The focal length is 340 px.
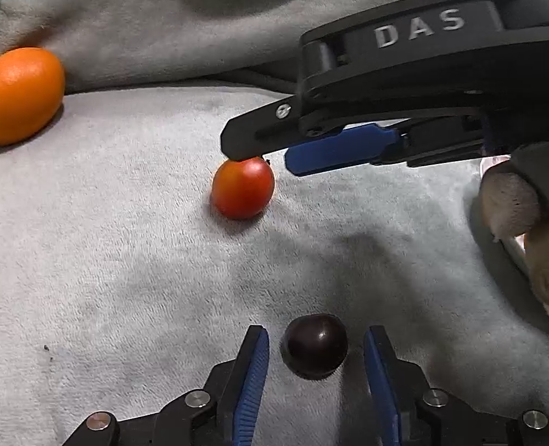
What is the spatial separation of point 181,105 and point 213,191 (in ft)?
0.353

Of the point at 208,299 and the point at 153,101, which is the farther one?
the point at 153,101

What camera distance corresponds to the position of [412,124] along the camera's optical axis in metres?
0.146

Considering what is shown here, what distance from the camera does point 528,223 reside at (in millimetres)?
95

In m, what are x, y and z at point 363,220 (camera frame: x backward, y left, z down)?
(-0.192, -0.051, -0.002)

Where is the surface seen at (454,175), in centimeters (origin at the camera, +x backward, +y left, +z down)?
(-26.3, -15.5, -4.4)

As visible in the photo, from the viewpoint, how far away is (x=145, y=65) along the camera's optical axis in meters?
0.229

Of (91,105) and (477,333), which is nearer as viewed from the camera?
(477,333)

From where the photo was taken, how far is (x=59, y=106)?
0.682 ft

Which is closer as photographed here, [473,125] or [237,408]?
[237,408]

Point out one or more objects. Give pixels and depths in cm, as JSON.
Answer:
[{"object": "dark grape", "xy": [315, 345], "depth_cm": 11.6}]

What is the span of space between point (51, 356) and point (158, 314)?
0.158 feet

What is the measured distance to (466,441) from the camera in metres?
0.053

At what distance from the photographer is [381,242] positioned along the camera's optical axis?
0.602ft

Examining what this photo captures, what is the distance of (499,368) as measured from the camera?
0.134 meters

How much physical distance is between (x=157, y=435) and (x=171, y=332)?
2.35 inches

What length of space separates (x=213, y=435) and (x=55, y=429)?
0.066 metres

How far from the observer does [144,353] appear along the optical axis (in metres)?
0.112
